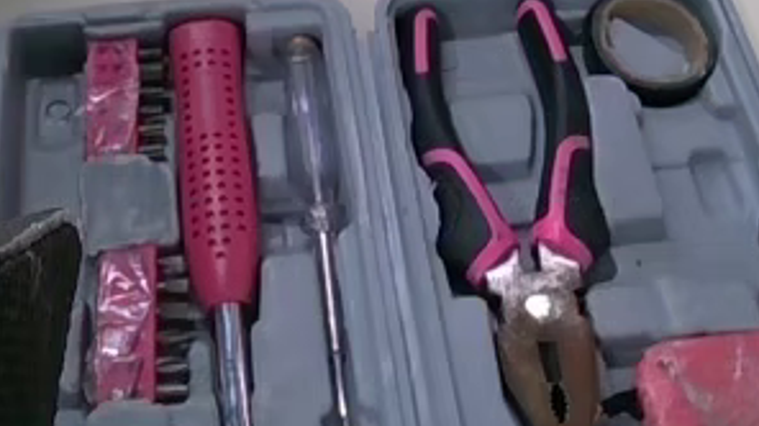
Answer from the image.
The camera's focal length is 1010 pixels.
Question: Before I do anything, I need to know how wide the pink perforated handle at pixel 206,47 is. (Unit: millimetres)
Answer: 23 mm

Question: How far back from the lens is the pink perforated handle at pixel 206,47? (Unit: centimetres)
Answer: 33.0 cm

